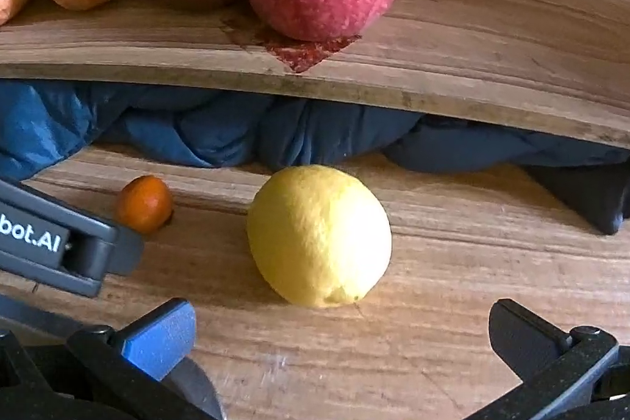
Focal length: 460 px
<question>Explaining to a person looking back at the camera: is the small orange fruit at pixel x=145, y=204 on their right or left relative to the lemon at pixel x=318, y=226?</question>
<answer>right</answer>
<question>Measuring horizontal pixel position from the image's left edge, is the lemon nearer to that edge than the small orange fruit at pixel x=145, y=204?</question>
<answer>no</answer>
